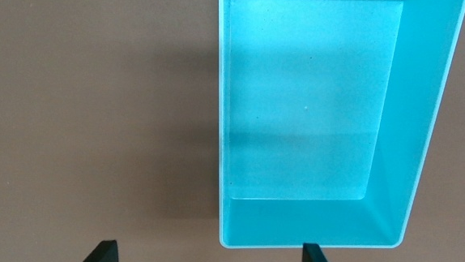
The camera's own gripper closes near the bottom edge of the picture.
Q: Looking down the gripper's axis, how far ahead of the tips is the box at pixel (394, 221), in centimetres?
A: 24.5 cm.
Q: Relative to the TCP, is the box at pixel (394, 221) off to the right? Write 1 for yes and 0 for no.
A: 1
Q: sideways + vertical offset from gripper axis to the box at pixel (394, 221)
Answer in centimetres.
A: Right by 22.9 cm and down by 8.3 cm.
